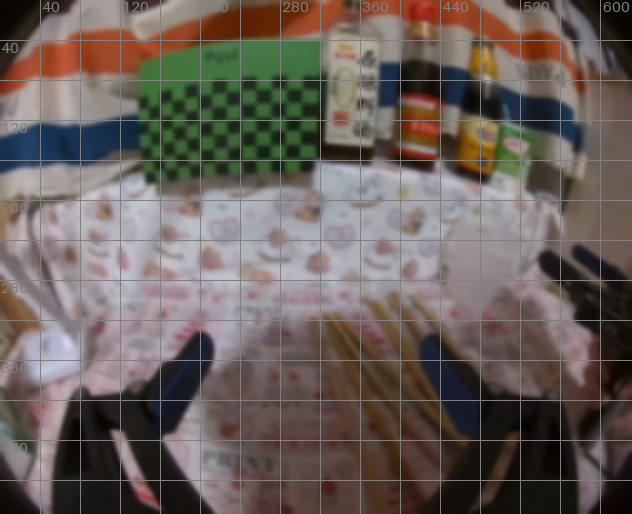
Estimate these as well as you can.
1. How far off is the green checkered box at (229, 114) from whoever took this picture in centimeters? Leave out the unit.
17.4
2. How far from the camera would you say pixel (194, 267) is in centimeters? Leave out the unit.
27.4
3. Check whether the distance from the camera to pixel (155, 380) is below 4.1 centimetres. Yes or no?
No.
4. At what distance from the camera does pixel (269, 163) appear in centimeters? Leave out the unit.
20.7
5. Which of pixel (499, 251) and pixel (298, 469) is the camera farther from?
pixel (499, 251)
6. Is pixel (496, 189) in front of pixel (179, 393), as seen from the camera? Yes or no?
No.
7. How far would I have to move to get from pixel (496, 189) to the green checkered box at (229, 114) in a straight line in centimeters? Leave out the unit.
36.2
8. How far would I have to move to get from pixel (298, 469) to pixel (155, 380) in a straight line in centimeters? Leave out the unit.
12.0
